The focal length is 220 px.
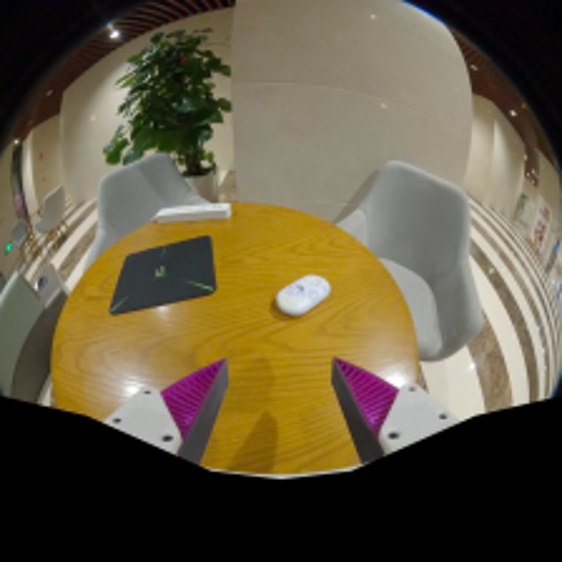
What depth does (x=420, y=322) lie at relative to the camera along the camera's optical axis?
709 millimetres

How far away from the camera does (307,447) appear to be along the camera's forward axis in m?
0.214

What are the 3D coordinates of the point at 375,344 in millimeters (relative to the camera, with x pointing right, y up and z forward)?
(151, -105, 322)

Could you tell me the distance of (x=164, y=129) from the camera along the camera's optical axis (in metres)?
1.121

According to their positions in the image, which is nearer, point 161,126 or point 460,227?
point 460,227

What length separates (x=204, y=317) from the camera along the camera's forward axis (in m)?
0.359

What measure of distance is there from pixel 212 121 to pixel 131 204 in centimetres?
69.2

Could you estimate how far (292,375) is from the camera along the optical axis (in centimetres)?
29.0

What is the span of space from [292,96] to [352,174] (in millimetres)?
497

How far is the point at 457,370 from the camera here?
0.976m

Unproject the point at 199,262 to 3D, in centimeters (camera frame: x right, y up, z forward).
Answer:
(-17.8, 3.9, 45.6)

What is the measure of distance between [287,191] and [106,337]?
0.988 m

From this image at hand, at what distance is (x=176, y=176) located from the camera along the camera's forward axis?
3.399ft

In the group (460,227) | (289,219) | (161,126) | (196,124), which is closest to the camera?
(289,219)

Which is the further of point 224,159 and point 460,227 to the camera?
point 224,159

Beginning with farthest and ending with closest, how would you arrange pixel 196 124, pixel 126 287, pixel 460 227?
pixel 196 124 → pixel 460 227 → pixel 126 287

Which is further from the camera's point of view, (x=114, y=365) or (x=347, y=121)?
(x=347, y=121)

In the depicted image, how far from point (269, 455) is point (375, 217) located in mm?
999

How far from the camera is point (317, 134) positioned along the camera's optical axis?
829 millimetres

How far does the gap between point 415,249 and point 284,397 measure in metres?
0.976

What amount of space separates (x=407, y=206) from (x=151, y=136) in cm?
153.7

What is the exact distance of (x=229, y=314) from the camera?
36.5 cm

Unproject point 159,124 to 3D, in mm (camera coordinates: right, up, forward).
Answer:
(-911, 1165, 1113)
